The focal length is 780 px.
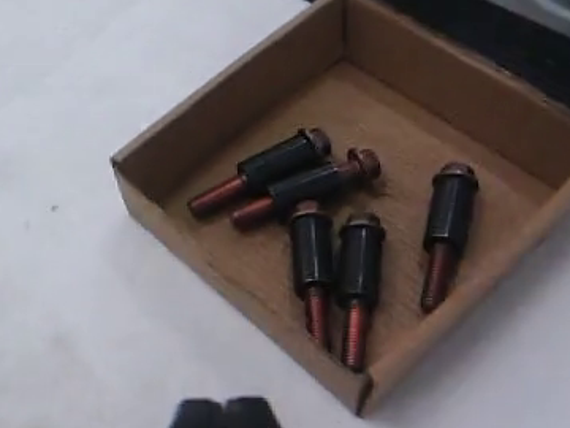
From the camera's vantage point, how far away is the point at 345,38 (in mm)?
412

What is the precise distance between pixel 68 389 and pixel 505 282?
193 mm

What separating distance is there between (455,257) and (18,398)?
196 millimetres

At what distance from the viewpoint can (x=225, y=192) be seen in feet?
1.177

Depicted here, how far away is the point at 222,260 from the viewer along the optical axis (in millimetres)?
353

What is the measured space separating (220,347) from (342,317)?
5.4 cm

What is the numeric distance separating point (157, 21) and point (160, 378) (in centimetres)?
21.6

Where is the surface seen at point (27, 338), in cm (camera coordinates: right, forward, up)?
(-11.3, 33.2, -5.4)

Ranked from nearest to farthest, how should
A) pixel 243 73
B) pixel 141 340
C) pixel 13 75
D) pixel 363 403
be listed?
pixel 363 403
pixel 141 340
pixel 243 73
pixel 13 75

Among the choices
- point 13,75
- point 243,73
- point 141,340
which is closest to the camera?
point 141,340

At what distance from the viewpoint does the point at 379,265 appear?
1.109 ft

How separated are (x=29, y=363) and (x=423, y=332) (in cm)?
16.6

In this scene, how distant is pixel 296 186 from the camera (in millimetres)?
354

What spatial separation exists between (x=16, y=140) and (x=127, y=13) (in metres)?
0.104

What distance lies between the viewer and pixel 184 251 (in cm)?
33.7

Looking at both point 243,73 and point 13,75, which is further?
point 13,75

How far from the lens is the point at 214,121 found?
0.371m

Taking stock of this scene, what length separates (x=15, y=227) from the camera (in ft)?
1.197

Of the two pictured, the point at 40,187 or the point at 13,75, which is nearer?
the point at 40,187

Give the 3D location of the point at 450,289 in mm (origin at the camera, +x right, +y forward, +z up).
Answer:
(72, 345, -33)

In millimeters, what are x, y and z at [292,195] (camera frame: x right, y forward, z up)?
(3, 353, 8)

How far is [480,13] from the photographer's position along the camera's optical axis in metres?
0.441

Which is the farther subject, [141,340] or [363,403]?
[141,340]
